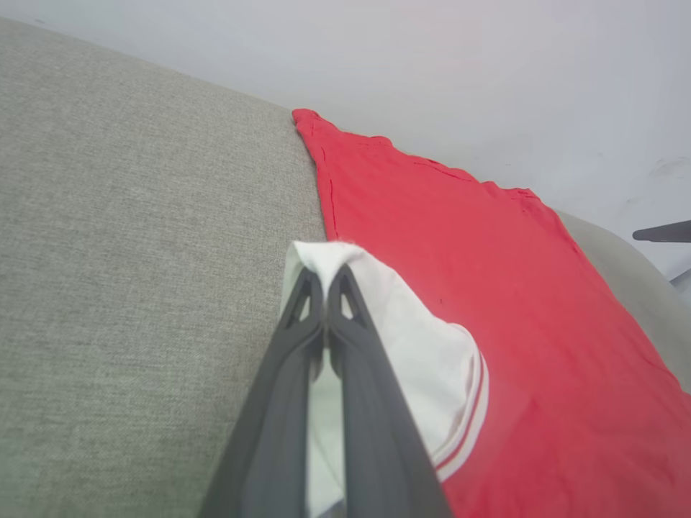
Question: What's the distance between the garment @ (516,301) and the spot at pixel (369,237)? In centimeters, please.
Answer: 13.1

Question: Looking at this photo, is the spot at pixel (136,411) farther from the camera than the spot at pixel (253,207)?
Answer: No

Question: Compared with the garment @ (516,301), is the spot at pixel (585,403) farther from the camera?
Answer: No

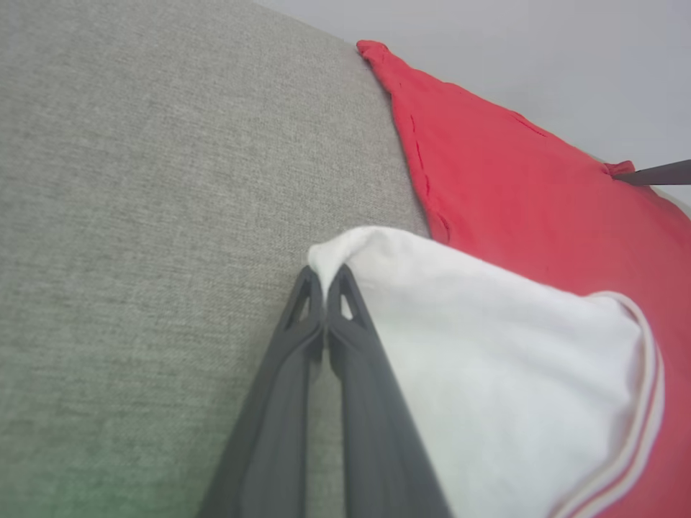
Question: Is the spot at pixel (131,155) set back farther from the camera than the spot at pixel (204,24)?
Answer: No

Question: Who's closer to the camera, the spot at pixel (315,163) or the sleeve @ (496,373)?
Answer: sleeve @ (496,373)

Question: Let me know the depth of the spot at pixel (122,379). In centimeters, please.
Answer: 9.0

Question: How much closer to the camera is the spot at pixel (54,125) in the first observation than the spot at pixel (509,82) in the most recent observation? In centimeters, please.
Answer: 31.0

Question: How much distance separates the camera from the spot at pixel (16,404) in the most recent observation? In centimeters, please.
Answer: 7.9

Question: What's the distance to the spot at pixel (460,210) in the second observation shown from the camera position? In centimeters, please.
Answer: 18.5

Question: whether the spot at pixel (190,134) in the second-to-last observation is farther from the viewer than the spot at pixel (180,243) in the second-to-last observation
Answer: Yes

